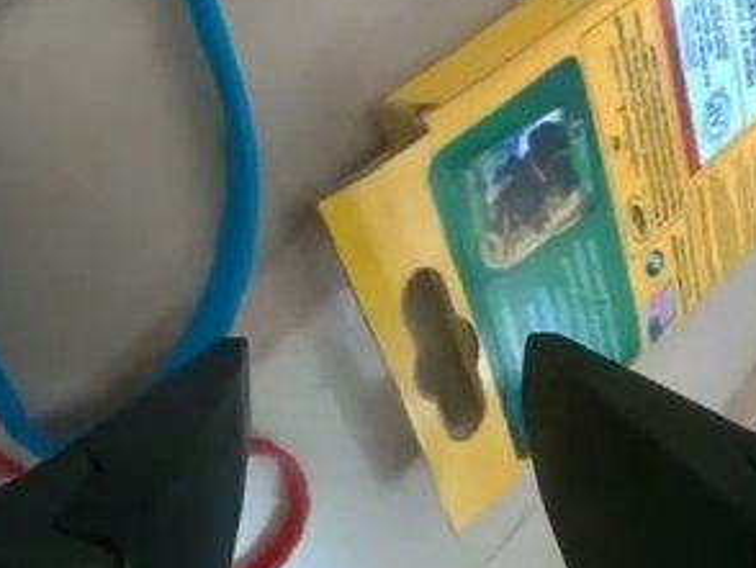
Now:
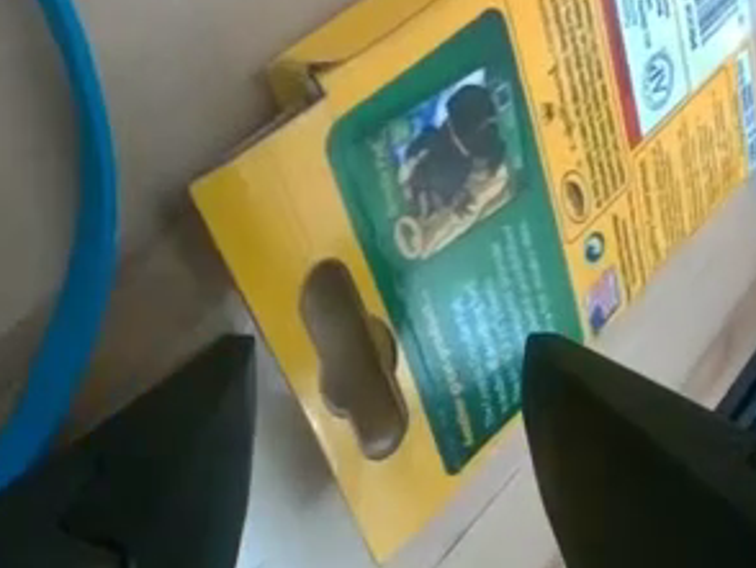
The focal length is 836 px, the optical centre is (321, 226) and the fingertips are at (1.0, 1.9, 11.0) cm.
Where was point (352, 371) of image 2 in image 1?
[440, 363]
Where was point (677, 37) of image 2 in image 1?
[735, 77]
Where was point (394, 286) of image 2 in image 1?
[479, 292]
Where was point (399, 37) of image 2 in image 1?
[491, 81]
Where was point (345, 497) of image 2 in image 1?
[431, 472]
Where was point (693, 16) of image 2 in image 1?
[750, 58]
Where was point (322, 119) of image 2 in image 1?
[425, 151]
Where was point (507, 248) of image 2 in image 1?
[576, 261]
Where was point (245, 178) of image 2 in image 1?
[361, 199]
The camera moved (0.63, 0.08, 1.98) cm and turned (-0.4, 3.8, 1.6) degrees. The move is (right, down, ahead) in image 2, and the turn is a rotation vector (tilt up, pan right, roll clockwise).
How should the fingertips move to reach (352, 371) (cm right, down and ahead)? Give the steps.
Same point in image 1: (440, 363)
Lens distortion: small
Corrected for the turn = (440, 363) rotated by (0.4, -3.8, -1.6) degrees = (387, 353)
Shift in x = 387 − 352 = 35 px
Pixels from centre = 387 − 321 = 66 px
Depth = (focal length × move right − pixels from centre × move ahead) ÷ shift = (836 × 0.63 − 66 × 1.98) ÷ 35 = (526.68 − 130.68) ÷ 35 = 396 ÷ 35 = 11.3 cm
Right of the camera = (x − centre x) × depth ÷ focal length = (352 − 321) × 11.3 ÷ 836 = 0.4 cm
Down from the camera = (y − centre y) × depth ÷ focal length = (371 − 226) × 11.3 ÷ 836 = 2.0 cm
Offset = (right, down, depth) − fingertips = (0.4, 2.0, 11.3) − (1.0, 1.9, 11.0) = (-0.6, 0.1, 0.3) cm
Would closing now pinch that exact spot? yes
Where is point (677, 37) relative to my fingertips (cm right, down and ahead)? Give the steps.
Same point in image 1: (735, 77)
Lens distortion: small
Corrected for the turn = (735, 77) rotated by (0.4, -3.8, -1.6) degrees = (664, 65)
Shift in y = 65 − 37 = 28 px
Pixels from centre = 65 − 226 = -161 px
Depth = (focal length × move down − pixels from centre × move ahead) ÷ shift = (836 × 0.08 − (-161) × 1.98) ÷ 28 = (66.88 − (-318.78)) ÷ 28 = 385.66 ÷ 28 = 13.8 cm
Right of the camera = (x − centre x) × depth ÷ focal length = (677 − 321) × 13.8 ÷ 836 = 5.9 cm
Down from the camera = (y − centre y) × depth ÷ focal length = (37 − 226) × 13.8 ÷ 836 = -3.1 cm
Offset = (right, down, depth) − fingertips = (5.9, -3.1, 13.8) − (1.0, 1.9, 11.0) = (4.9, -5.0, 2.8) cm
Would closing now pinch that exact spot? no
